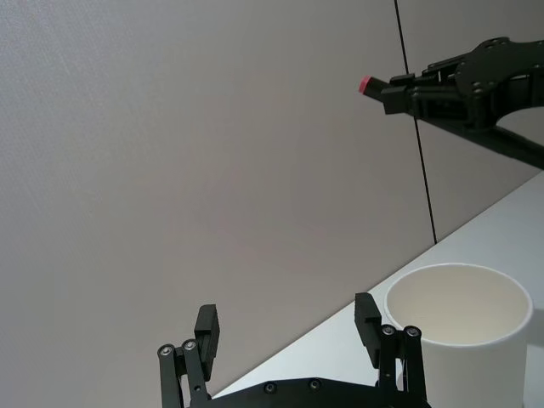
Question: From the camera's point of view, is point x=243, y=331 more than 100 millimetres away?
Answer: Yes.

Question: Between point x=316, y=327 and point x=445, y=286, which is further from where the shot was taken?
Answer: Point x=316, y=327 is the more distant one.

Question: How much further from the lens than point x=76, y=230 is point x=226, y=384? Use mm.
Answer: About 81 millimetres.

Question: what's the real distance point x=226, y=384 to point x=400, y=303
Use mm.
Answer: Approximately 216 millimetres.

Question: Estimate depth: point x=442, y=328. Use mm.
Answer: Estimated at 259 millimetres.

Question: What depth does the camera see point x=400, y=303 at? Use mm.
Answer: Roughly 241 millimetres.

